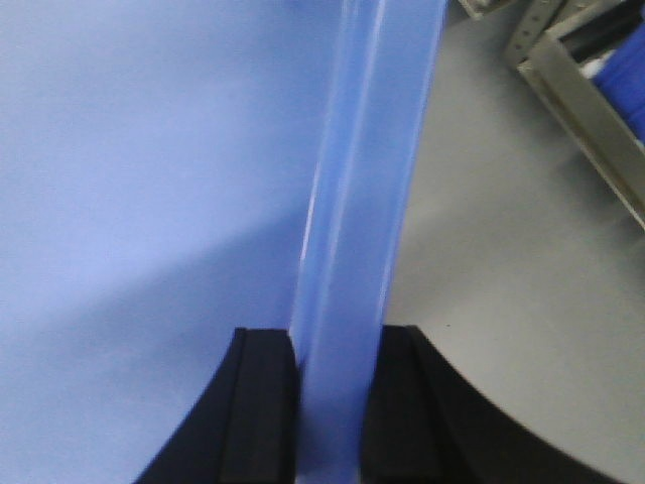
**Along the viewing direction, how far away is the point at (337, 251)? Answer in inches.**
The camera is 4 inches from the point at (337, 251).

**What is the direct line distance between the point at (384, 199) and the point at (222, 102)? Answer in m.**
approx 0.12 metres

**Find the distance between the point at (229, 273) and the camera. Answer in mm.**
I'd estimate 177 millimetres.

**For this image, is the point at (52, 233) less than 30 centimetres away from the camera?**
yes

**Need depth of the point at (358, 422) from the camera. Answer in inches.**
The camera is 4 inches from the point at (358, 422).

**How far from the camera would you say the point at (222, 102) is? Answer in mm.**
197 millimetres.

